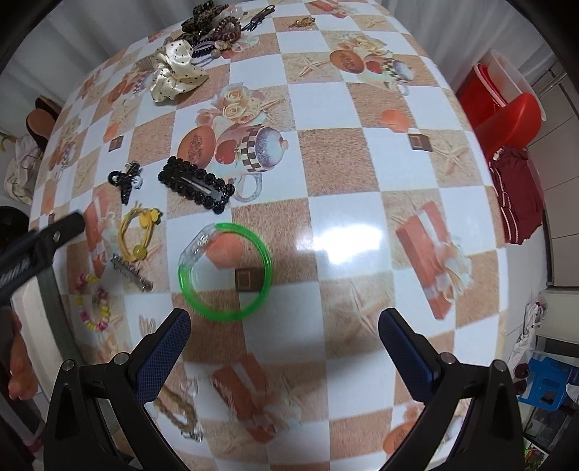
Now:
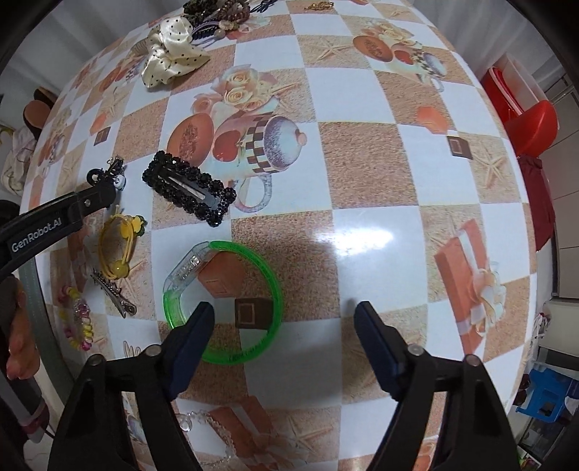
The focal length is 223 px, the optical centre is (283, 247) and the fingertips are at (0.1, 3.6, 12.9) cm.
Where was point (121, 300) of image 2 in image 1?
[139, 279]
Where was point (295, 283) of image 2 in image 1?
[281, 254]
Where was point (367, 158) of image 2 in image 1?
[336, 157]
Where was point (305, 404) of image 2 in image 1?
[295, 360]
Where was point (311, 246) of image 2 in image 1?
[292, 226]
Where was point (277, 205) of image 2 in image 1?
[266, 196]
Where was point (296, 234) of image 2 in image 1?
[281, 217]
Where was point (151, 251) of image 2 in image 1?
[166, 236]
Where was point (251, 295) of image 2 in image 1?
[247, 265]
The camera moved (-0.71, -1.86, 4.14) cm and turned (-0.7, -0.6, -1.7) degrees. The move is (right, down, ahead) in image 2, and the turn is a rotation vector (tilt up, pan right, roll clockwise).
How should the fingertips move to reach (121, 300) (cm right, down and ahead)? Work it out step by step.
In image 1: (139, 279)
Lens distortion: too large to triangulate
Depth: about 14.2 cm
Right of the camera: about -13.1 cm
Down from the camera: about 4.3 cm
From the fingertips = (right, down, depth) - fingertips = (-13.1, 4.3, 14.2) - (0.1, 3.6, 12.9) = (-13.2, 0.7, 1.3) cm
Between the fingers? no
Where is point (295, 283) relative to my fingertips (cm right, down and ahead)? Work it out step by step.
In image 1: (281, 254)
Lens distortion: small
With the camera's turn undone = (281, 254) rotated by (0.7, 0.6, 1.7) degrees = (283, 251)
Parallax in y = 251 - 283 = -32 px
Pixels from centre = 251 - 247 = 4 px
Depth = (focal length * move down - pixels from centre * move ahead) / parallax = (223 * (-1.86) - 4 * 4.14) / (-32) = (-414.78 - 16.56) / (-32) = -431.34 / (-32) = 13.5 cm
Right of the camera = (x - centre x) * depth / focal length = (295 - 283) * 13.5 / 223 = 0.7 cm
Down from the camera = (y - centre y) * depth / focal length = (283 - 247) * 13.5 / 223 = 2.2 cm
From the fingertips = (right, down, depth) - fingertips = (0.7, 2.2, 13.5) - (0.1, 3.6, 12.9) = (0.6, -1.4, 0.6) cm
Between the fingers? maybe
